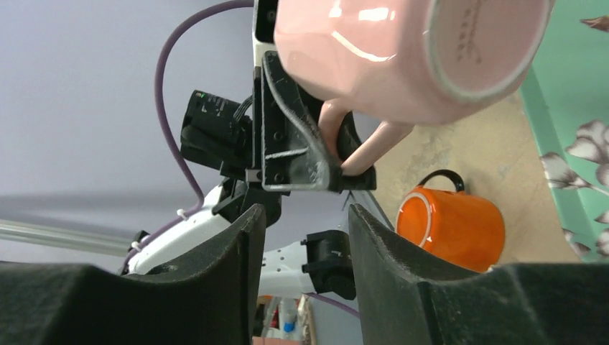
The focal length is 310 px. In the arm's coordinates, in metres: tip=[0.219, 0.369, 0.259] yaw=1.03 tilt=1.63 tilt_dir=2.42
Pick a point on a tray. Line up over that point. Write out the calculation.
Tray: at (563, 90)
Going straight down, the gripper lands: right of the picture
Offset right in the picture ≈ 0.056 m (as if seen from straight overhead; perspective puts the point's pixel left of the landing spot)
Offset up in the picture ≈ 0.173 m
Picture right, in the arm's axes = (cos(yaw), sin(yaw)) = (cos(1.03), sin(1.03)) = (0.515, 0.857)
Picture up, in the arm's axes = (-sin(yaw), cos(yaw)) = (-0.857, 0.515)
Move = offset right × picture right + offset up × picture up = 0.056 × (0.515, 0.857) + 0.173 × (-0.857, 0.515) = (-0.119, 0.137) m
Goal = tip + move = (0.219, 0.369) + (-0.119, 0.137) = (0.100, 0.506) m
Length of the move = √((-0.119)² + 0.137²) = 0.181 m
Lined up already (within 0.02 m)? 0.181 ≥ 0.02, so no
